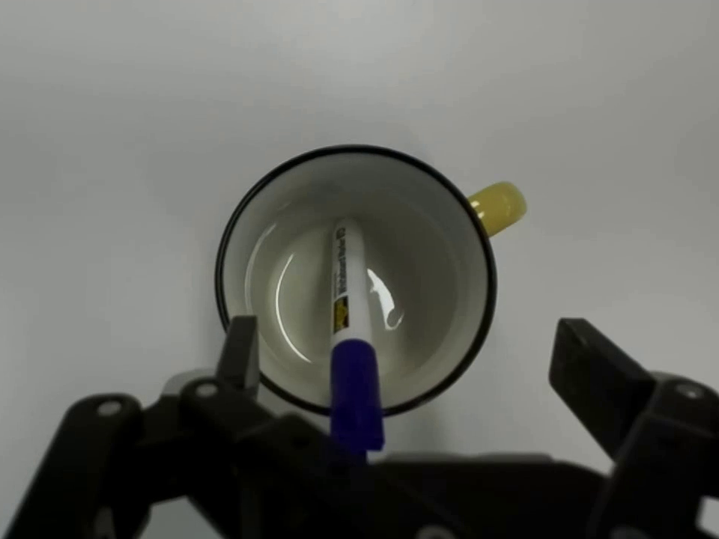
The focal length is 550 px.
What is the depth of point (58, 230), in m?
0.285
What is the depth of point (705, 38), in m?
0.287
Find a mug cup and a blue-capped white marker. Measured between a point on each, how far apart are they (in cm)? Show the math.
Mug cup: pixel (427, 225), depth ≈ 20.9 cm
Blue-capped white marker: pixel (353, 369), depth ≈ 16.9 cm
Offset in the image plane ≈ 5.7 cm
Depth offset = 20.9 − 16.9 = 4.0 cm
Straight-line distance = √(offset in the image plane² + depth offset²) = √(5.7² + 4.0²) = 7.0 cm
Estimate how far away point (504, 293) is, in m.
0.271
